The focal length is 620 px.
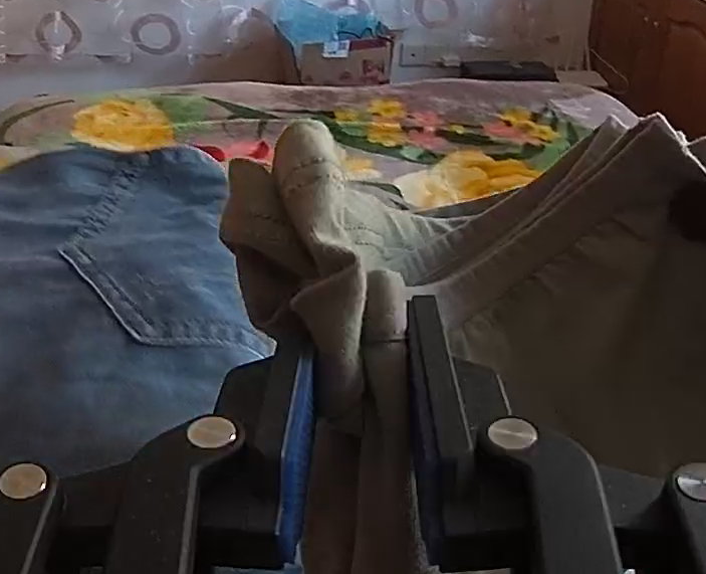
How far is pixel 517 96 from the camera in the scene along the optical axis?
138.3 cm

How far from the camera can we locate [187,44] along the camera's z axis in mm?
1827

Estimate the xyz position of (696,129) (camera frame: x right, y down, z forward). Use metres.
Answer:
(1.056, -0.442, 1.652)

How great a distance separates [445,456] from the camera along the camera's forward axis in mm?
78

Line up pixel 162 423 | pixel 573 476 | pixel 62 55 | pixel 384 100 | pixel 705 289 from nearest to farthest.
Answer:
pixel 573 476 < pixel 705 289 < pixel 162 423 < pixel 384 100 < pixel 62 55

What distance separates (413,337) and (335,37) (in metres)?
1.82

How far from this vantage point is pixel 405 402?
0.353ft

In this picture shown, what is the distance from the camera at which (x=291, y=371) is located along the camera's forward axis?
96mm

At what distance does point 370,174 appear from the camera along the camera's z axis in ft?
3.52

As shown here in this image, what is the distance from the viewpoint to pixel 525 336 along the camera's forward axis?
159 millimetres

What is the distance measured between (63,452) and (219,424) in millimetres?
135

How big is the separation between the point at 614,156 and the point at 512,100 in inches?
50.48

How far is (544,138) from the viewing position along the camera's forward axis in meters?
1.22

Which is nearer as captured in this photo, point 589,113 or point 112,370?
point 112,370

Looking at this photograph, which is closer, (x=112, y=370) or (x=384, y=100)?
(x=112, y=370)

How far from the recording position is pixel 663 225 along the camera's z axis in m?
0.17

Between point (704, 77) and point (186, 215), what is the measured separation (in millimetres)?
1807

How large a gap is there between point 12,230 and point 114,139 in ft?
2.98

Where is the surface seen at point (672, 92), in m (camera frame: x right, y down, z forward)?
(1.026, -0.581, 1.727)

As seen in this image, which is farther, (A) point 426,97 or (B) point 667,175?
(A) point 426,97

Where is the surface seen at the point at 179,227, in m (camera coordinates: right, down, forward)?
(-0.078, -0.025, 0.273)

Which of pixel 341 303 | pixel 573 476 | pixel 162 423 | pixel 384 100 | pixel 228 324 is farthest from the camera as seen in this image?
pixel 384 100

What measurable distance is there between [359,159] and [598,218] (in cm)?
96.4
